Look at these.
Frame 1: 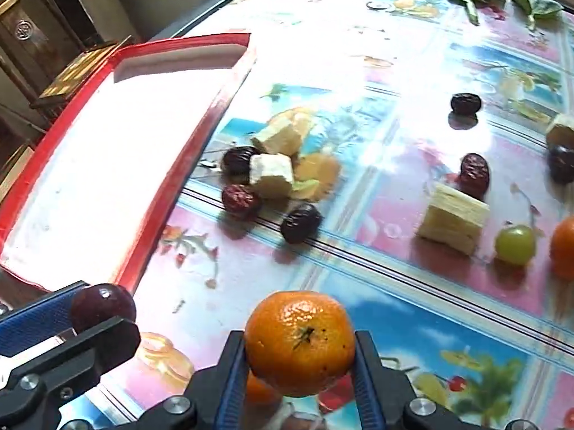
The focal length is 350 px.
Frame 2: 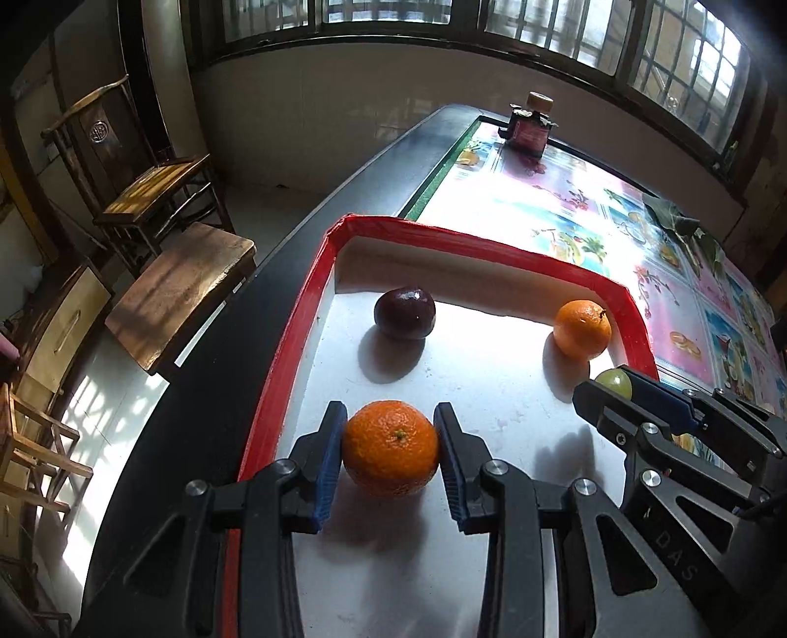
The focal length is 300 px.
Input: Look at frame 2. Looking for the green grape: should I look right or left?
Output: right
